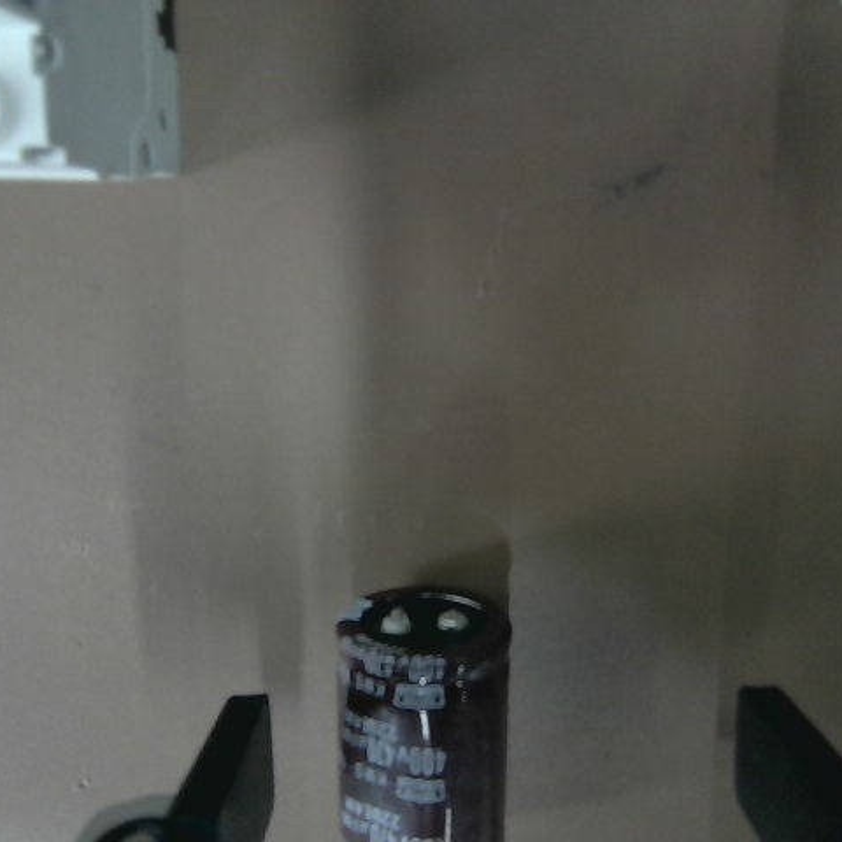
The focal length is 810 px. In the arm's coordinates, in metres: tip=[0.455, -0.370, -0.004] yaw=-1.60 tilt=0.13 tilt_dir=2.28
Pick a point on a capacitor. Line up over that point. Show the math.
Capacitor: at (421, 720)
Where the gripper would land: (497, 715)
Offset right in the image ≈ -0.011 m
Offset up in the image ≈ 0.017 m
Image right, in the arm's axes = (cos(yaw), sin(yaw)) = (cos(-1.60), sin(-1.60)) = (-0.029, -1.000)
Image up, in the arm's axes = (-sin(yaw), cos(yaw)) = (1.000, -0.029)
Move = offset right × image right + offset up × image up = -0.011 × (-0.029, -1.000) + 0.017 × (1.000, -0.029) = (0.017, 0.011) m
New position = tip + move = (0.455, -0.370) + (0.017, 0.011) = (0.472, -0.359) m
Distance to move = √(0.017² + 0.011²) = 0.02025 m
Lined up before moving (within 0.02 m)? 0.02025 ≥ 0.02, so no
